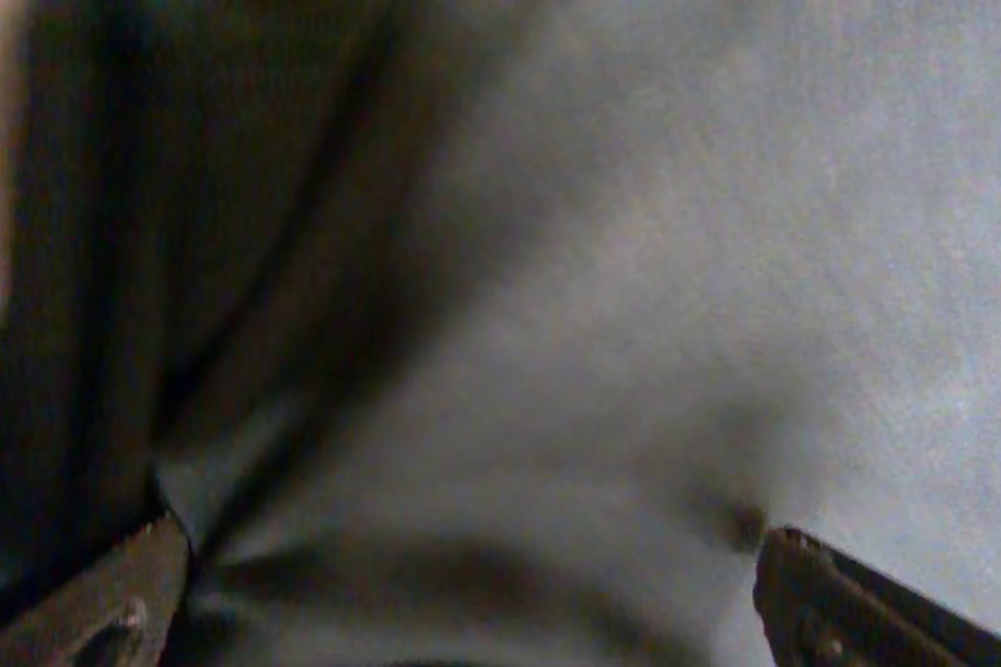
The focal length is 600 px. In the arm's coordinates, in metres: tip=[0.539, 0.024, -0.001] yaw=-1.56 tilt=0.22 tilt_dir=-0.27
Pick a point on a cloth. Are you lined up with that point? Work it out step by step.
Cloth: pixel (516, 284)
Going straight down, the gripper lands at: (467, 526)
Offset right in the picture ≈ 0.007 m
Offset up in the picture ≈ 0.042 m
Picture right, in the arm's axes = (cos(yaw), sin(yaw)) = (cos(-1.56), sin(-1.56)) = (0.011, -1.000)
Picture up, in the arm's axes = (-sin(yaw), cos(yaw)) = (1.000, 0.011)
Move = offset right * picture right + offset up * picture up = 0.007 * (0.011, -1.000) + 0.042 * (1.000, 0.011) = (0.042, -0.007) m
New position = tip + move = (0.539, 0.024) + (0.042, -0.007) = (0.581, 0.017) m
Distance to move = sqrt(0.042^2 + (-0.007)^2) = 0.043 m
Lined up (within 0.02 m)? 0.043 >= 0.02, so no
